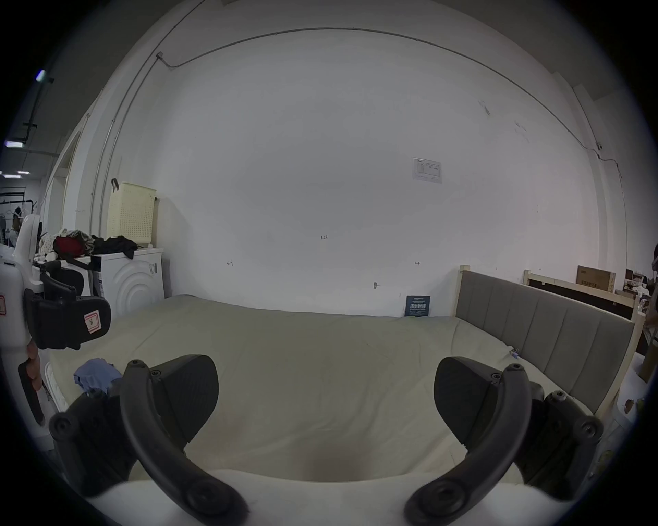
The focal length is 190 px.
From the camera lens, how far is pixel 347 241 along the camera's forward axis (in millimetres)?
1192

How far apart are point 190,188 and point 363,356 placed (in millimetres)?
1625

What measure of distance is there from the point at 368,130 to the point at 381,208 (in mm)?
562

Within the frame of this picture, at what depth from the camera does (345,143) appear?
113.0 cm

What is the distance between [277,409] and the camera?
0.400 metres

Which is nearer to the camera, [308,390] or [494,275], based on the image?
[308,390]

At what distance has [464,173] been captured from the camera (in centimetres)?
110.4

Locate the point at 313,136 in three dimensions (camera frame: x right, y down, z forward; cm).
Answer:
(-10.3, -85.3, 113.2)

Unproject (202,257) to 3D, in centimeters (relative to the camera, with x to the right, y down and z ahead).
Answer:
(-93.6, -4.5, 124.4)

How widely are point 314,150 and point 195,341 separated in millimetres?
1263

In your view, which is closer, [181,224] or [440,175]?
[440,175]

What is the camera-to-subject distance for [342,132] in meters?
1.121

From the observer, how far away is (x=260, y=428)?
0.327 meters

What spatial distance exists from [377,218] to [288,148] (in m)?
0.761

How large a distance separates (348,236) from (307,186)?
413 millimetres

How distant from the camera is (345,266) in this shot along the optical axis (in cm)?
120.6

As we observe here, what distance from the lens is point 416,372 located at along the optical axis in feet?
1.853

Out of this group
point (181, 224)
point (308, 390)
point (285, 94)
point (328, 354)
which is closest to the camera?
point (308, 390)

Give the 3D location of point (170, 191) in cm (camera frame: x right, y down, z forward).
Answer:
(-134.1, -60.7, 121.0)

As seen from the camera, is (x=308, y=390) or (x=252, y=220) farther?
(x=252, y=220)

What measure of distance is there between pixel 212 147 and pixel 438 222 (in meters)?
1.751

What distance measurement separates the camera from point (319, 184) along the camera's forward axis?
3.826 feet

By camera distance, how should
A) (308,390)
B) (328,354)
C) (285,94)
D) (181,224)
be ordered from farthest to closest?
(181,224) > (285,94) > (328,354) > (308,390)
